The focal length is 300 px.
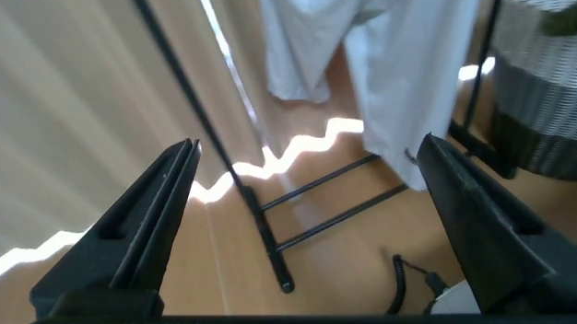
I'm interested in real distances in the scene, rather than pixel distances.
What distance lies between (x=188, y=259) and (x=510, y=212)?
0.942 m

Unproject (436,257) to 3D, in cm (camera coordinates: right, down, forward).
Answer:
(37.3, 24.0, 75.8)

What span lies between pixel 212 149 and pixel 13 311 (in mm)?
823

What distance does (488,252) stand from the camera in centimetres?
10.4

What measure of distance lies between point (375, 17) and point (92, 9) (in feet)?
1.903

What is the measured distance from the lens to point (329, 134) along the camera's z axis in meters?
1.088

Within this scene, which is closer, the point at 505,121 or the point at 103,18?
the point at 103,18

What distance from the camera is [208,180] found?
1.047 m

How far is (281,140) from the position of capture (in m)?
1.045

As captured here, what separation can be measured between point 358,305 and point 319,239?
0.199 m

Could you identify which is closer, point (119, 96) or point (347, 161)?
point (119, 96)

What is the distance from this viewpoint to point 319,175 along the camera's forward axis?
99.8 cm

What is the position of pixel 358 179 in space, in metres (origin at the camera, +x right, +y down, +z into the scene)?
(0.219, 0.052, 0.956)

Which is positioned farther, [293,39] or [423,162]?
[293,39]

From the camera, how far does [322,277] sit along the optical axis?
2.595 ft

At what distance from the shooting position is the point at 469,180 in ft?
0.398

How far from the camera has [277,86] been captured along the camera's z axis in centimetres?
81.6

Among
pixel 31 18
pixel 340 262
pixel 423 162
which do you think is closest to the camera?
pixel 423 162

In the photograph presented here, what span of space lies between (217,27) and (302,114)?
1.327 feet

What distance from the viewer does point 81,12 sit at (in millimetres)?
627

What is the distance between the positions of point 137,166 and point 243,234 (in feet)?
1.312

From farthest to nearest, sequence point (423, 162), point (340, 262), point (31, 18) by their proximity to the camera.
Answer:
point (340, 262) > point (31, 18) > point (423, 162)

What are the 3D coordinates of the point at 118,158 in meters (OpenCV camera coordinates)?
(-0.517, -0.011, 0.897)
